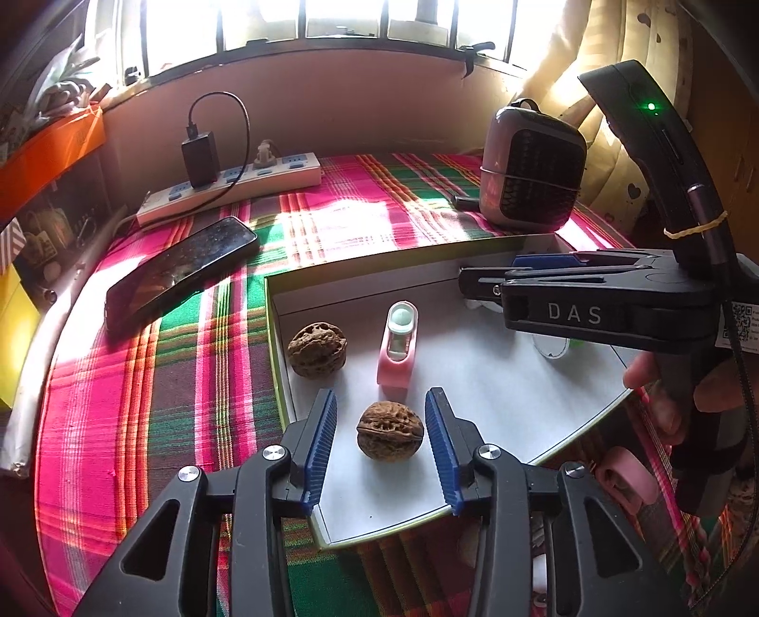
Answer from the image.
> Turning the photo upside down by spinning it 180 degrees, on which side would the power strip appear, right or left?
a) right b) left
a)
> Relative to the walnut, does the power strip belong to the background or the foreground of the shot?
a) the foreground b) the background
b)
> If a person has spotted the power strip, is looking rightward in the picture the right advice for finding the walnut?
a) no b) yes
b)
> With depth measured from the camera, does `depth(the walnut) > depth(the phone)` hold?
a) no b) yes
a)
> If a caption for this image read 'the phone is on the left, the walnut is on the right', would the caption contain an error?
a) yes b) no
b)
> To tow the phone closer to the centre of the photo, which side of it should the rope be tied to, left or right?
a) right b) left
a)
